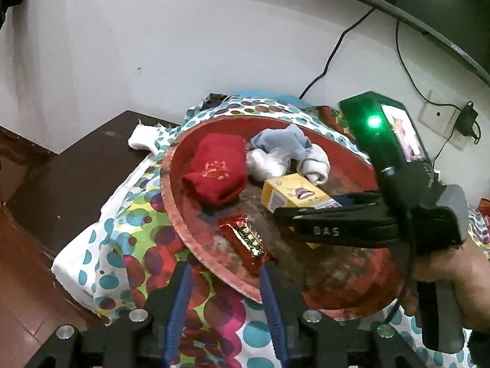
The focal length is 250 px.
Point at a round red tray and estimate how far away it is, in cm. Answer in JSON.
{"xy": [367, 285], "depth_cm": 23.0}
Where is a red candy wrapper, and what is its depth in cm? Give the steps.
Location: (236, 229)
Edge pixels: (235, 249), (258, 234)
Size in the image = √((258 − 235)² + (249 − 234)²) = 27 px
Real size ≈ 2.5 cm
Distance from the camera = focal length × real size ÷ size in the image = 250 × 2.5 ÷ 27 = 23.1 cm
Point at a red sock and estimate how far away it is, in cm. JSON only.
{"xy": [216, 178], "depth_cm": 24.7}
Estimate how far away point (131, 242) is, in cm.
22.1
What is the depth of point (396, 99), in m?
0.428
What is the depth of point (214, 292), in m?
0.201
